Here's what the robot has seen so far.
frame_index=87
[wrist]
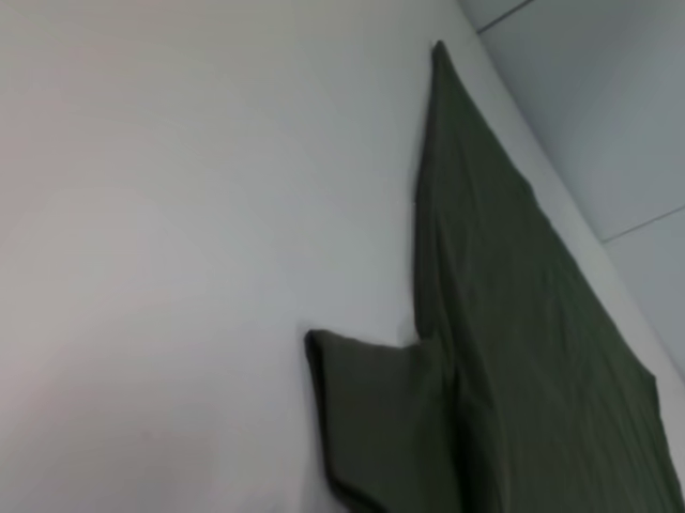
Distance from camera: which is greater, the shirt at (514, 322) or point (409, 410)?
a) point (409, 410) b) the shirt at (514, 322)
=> b
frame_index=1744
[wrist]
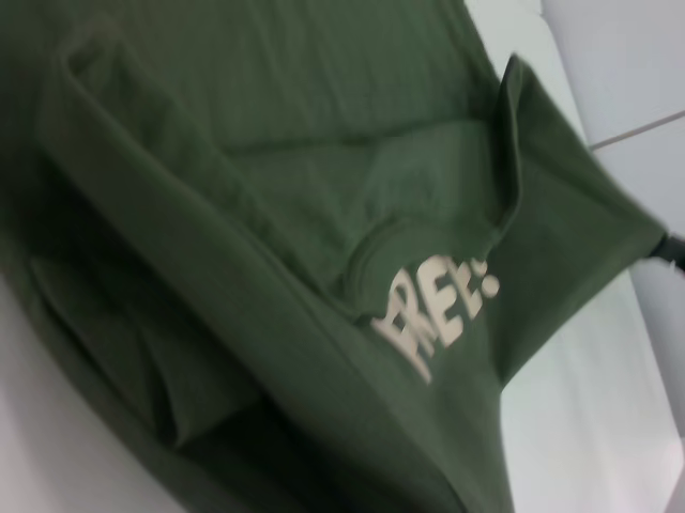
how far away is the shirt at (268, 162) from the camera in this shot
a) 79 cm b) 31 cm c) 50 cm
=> b
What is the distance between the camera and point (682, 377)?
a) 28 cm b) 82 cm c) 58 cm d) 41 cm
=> b
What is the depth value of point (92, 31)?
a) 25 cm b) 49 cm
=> a
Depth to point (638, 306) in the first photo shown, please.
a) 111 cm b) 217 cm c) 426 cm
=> a
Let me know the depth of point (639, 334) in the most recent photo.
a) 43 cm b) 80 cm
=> b
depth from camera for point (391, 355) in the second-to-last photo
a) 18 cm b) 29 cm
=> b
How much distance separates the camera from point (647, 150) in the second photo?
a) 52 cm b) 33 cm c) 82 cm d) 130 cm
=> c
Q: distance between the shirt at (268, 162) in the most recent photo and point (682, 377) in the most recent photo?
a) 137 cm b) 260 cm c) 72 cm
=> c
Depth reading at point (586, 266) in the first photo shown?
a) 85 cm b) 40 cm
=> a
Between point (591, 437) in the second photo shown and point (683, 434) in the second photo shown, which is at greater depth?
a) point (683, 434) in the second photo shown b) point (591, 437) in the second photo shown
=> a
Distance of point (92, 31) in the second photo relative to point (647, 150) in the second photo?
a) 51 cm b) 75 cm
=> b
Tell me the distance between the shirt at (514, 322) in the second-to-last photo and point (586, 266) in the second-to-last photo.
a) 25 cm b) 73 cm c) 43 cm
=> c
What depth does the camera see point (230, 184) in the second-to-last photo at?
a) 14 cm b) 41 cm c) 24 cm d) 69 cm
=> c
